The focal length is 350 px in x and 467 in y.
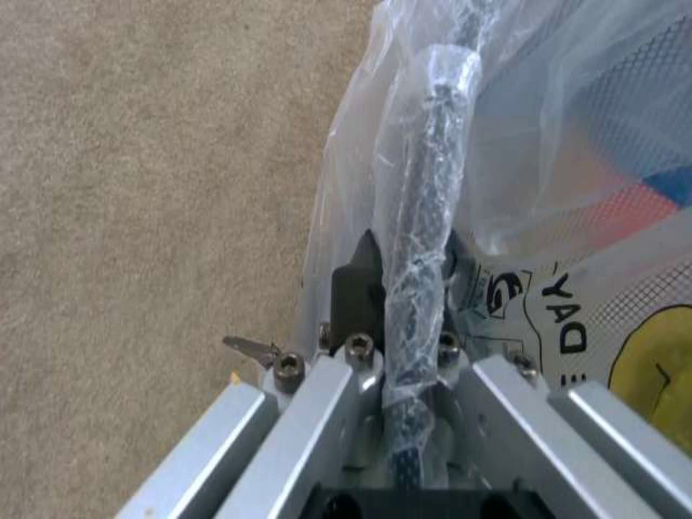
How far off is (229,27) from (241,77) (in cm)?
5.1

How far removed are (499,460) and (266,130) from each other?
0.379 meters

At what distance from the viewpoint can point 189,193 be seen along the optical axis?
1.240 feet

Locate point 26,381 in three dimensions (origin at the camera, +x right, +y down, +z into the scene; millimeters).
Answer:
(-291, 81, 317)

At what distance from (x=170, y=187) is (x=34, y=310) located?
5.90 inches

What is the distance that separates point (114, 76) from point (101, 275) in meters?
0.168

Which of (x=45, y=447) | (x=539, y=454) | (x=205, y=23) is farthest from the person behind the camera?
(x=205, y=23)

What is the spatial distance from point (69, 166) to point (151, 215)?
0.090m

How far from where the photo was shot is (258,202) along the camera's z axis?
39.2 centimetres

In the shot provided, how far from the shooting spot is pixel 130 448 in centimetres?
32.3

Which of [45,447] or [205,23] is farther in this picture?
[205,23]

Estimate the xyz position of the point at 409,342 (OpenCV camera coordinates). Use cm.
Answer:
(1.8, 1.7, 10.1)

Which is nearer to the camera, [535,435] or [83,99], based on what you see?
[535,435]

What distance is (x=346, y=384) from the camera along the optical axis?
8.8 cm

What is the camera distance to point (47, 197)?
0.352 m

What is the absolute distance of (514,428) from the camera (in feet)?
0.260

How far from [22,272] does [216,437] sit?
38.7 centimetres

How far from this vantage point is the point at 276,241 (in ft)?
1.276

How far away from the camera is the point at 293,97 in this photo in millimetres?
422

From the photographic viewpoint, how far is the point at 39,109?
36.4 cm

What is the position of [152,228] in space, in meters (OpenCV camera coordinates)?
(-0.201, -0.026, 0.365)

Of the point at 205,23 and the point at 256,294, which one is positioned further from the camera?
the point at 205,23

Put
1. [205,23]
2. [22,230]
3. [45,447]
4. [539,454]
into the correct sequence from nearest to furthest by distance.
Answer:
[539,454] → [45,447] → [22,230] → [205,23]
